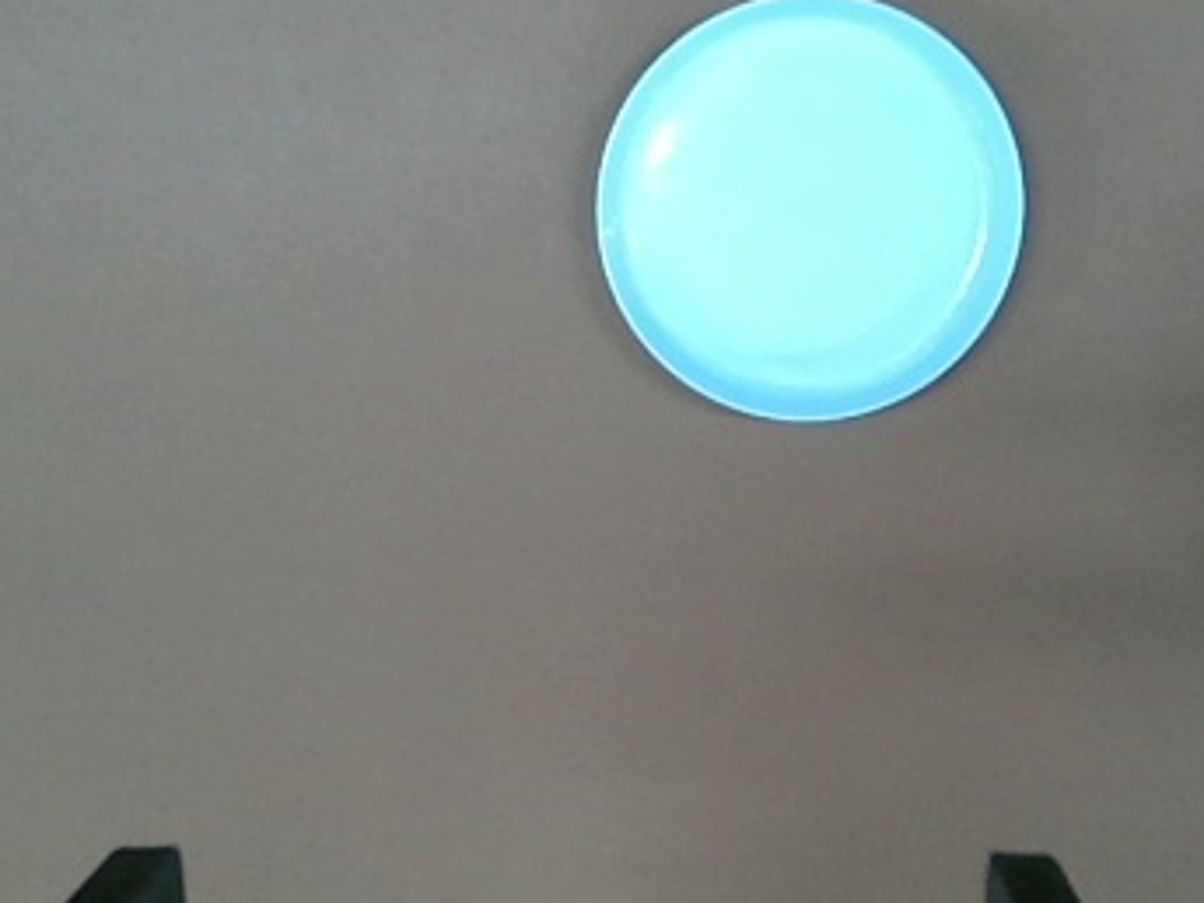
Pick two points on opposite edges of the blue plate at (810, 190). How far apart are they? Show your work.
Physical size ≈ 18.5 cm
Edge pixels: (600, 206), (1023, 206)
Size in the image = 1023 - 600 = 423 px
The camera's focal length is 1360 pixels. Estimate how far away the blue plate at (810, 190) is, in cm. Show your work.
Distance = focal length * physical size / size in the image = 1360 * 18.5 / 423 = 59.5 cm
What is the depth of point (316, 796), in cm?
66.8
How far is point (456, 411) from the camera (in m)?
0.636
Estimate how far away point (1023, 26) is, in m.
0.594
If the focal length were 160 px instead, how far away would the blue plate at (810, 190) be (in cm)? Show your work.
Distance = focal length * physical size / size in the image = 160 * 18.5 / 423 = 7.0 cm
